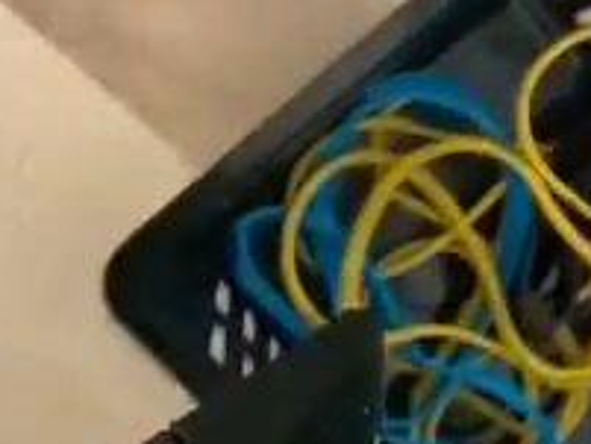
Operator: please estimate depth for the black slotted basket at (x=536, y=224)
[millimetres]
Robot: Roughly 189mm.
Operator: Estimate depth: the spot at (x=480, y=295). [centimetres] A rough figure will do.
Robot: Looks like 19cm.
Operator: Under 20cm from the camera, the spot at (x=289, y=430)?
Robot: Yes
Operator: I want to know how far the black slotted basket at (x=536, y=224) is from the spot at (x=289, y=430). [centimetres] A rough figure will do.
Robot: They're about 12cm apart.
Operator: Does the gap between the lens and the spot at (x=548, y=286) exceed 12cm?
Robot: Yes
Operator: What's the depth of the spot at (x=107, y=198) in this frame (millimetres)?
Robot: It's 190mm away.
